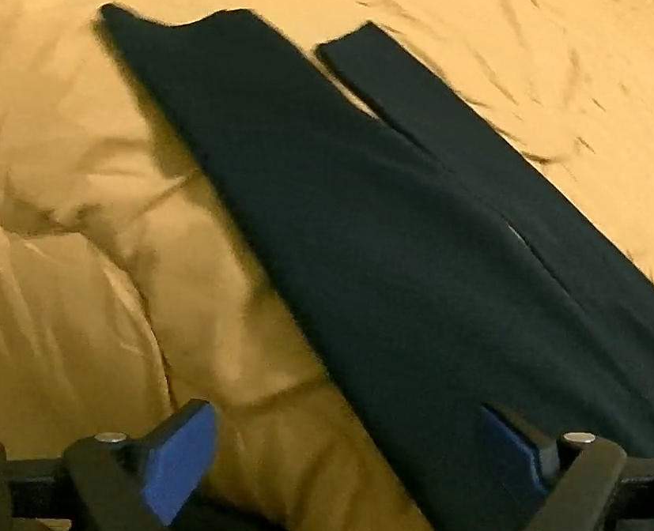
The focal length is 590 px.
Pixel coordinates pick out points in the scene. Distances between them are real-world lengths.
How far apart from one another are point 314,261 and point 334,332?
1.14 inches

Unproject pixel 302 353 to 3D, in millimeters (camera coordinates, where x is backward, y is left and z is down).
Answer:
(-210, 9, 31)

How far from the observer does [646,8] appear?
1025 millimetres

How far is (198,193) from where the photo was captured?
0.222 metres

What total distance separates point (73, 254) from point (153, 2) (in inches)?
6.21

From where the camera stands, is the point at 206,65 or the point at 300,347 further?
the point at 206,65

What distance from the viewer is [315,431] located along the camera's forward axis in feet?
0.689

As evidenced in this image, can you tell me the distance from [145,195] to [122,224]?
0.014 metres

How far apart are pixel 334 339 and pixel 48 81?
0.167 metres

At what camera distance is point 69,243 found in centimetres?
22.2

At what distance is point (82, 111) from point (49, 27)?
0.196 ft

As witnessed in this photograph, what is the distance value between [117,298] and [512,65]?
0.461m

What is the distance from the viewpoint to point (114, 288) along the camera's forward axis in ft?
0.720

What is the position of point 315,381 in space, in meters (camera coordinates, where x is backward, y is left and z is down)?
(-0.209, 0.004, 0.041)

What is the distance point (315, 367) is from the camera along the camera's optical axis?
0.686 ft

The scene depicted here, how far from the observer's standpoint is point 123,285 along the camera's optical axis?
220 millimetres

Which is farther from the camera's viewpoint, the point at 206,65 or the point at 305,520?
the point at 206,65

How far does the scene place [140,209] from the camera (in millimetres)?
219

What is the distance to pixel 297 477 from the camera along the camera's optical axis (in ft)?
0.704

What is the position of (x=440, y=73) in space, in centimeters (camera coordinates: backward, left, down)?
(-46.5, -9.3, -15.9)

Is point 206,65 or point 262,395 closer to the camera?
point 262,395
